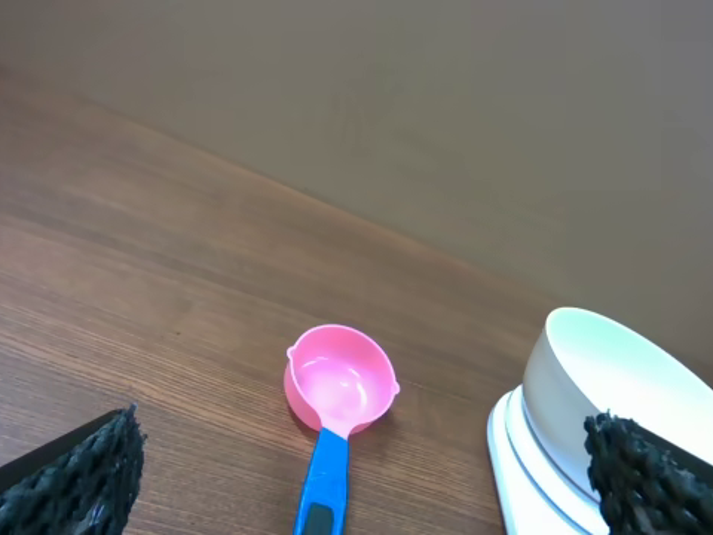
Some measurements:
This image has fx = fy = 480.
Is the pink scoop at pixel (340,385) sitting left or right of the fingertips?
Left.
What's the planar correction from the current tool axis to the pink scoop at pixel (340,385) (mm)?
25 millimetres left, 151 millimetres down.
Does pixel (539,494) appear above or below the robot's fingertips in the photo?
Below.
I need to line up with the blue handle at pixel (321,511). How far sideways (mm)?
28 millimetres left.
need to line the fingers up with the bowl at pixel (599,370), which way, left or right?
Right.
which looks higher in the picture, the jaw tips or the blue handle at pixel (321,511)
The jaw tips.
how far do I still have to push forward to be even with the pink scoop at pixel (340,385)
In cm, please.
Approx. 19.9 centimetres.
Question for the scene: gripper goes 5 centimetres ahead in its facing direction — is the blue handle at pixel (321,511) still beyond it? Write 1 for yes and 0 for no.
1
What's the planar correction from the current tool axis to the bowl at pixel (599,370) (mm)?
188 millimetres right, 183 millimetres down.
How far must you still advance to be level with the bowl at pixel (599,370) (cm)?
Approx. 25.6 centimetres.
